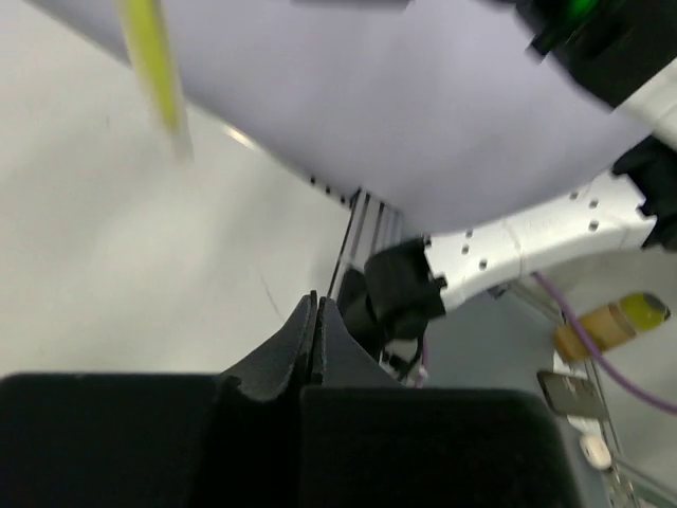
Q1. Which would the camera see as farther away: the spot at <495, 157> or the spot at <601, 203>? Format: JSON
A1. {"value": "spot at <495, 157>"}

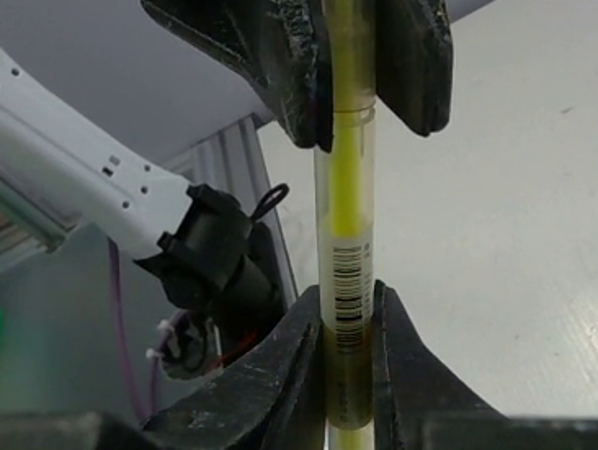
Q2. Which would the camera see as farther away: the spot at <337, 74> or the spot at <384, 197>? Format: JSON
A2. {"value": "spot at <384, 197>"}

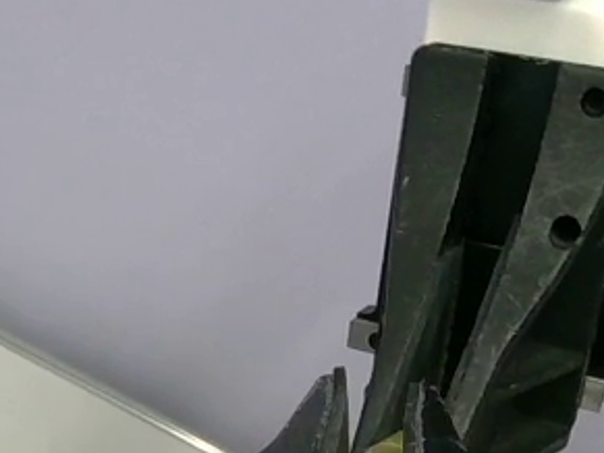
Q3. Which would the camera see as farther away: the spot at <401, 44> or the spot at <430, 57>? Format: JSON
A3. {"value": "spot at <401, 44>"}

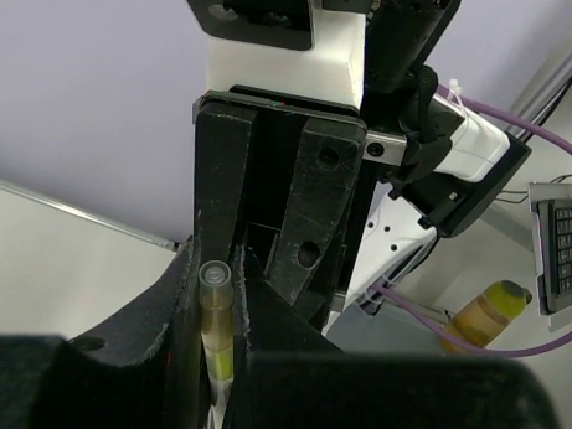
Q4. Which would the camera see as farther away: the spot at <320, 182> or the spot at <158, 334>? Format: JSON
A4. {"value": "spot at <320, 182>"}

